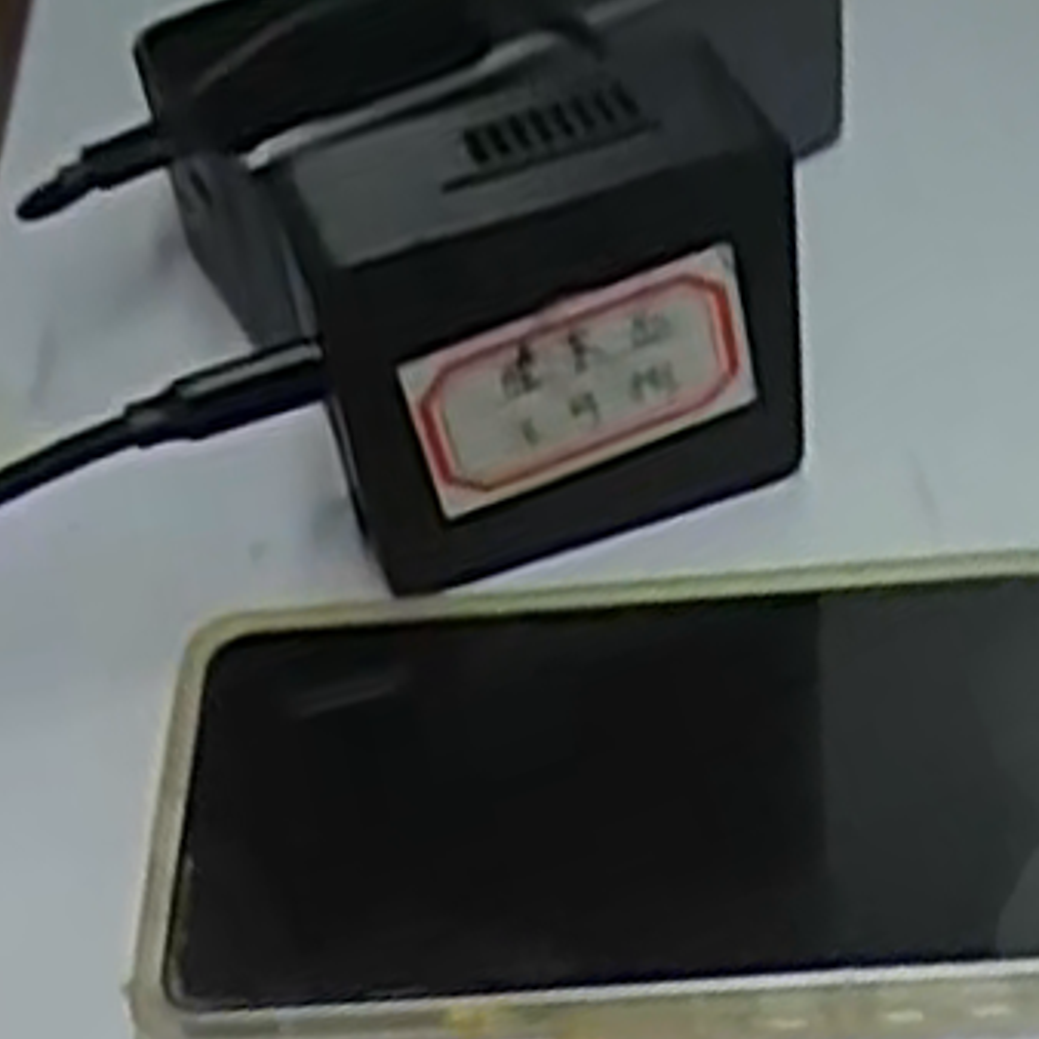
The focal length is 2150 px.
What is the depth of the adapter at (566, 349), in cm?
35.8
